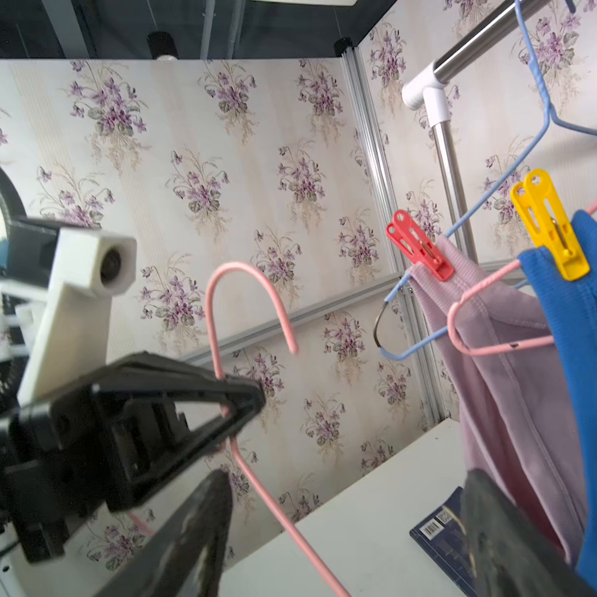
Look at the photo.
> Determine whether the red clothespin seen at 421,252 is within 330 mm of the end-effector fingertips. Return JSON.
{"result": true}
